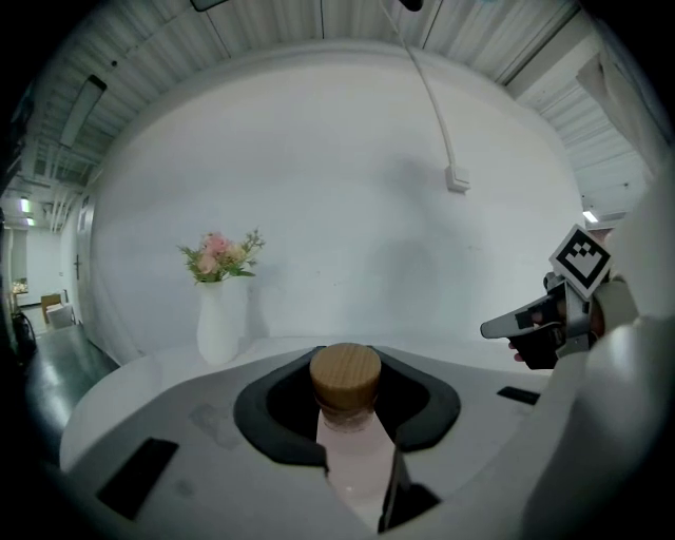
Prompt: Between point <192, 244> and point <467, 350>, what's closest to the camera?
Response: point <467, 350>

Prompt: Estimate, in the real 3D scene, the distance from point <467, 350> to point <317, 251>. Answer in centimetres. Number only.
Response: 55.5

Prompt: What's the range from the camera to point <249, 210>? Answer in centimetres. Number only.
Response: 49.5

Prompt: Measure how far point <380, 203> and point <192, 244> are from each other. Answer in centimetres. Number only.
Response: 72.8

